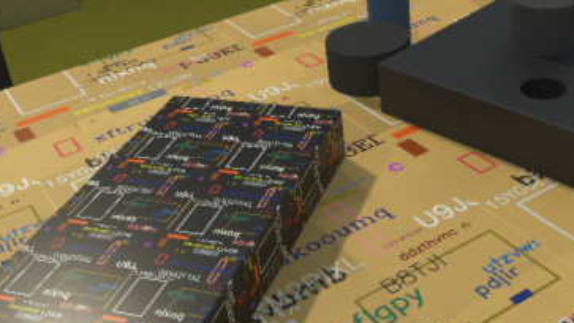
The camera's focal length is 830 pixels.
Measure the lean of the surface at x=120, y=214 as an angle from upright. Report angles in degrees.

90°

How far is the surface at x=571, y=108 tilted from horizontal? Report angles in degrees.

0°

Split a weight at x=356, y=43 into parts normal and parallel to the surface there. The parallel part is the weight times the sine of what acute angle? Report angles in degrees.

0°

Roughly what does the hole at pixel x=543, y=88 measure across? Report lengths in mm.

26mm

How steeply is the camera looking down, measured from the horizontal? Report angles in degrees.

32°

